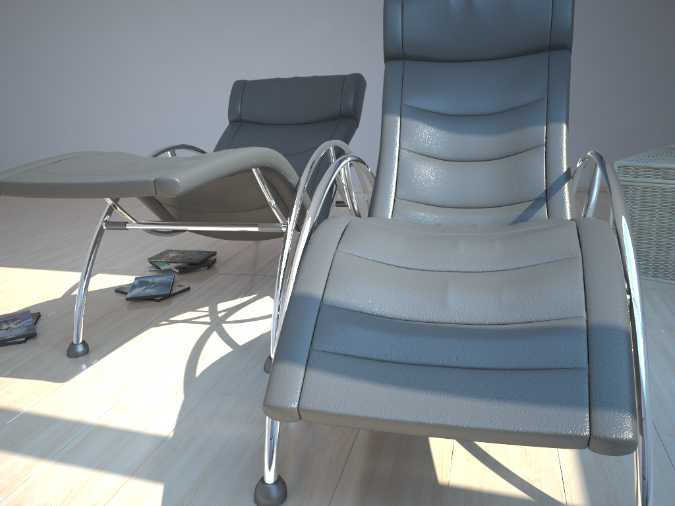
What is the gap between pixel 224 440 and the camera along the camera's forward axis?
5.06ft

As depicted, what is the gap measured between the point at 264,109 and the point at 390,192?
1.32 metres

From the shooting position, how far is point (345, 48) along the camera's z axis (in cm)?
476

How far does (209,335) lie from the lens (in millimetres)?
2225

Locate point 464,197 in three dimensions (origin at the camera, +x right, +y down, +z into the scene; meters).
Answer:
(0.45, -0.20, 2.10)

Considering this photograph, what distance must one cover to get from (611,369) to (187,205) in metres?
1.75

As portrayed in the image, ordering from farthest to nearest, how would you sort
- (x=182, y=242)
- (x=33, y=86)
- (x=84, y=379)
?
(x=33, y=86), (x=182, y=242), (x=84, y=379)

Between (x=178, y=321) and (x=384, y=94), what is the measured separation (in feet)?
4.03

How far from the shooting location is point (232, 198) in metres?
2.21

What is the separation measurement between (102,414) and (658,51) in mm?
4360

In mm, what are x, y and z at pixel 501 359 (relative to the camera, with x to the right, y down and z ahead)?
(298, 193, 1059)

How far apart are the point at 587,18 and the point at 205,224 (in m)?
3.54

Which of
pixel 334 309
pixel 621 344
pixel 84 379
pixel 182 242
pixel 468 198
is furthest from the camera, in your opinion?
pixel 182 242

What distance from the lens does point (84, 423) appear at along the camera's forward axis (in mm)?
1657

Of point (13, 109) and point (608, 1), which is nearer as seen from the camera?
point (608, 1)

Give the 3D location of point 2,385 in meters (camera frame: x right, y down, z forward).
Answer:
(-1.09, 0.43, 1.91)

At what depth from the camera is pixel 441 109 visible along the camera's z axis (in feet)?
7.39

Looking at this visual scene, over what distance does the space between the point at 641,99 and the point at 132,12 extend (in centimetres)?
425

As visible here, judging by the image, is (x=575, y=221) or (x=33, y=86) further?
(x=33, y=86)

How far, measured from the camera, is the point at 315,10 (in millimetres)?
4739

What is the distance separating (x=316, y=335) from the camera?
1.15 metres

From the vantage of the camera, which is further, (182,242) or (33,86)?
(33,86)

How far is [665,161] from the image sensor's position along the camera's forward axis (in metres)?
2.51
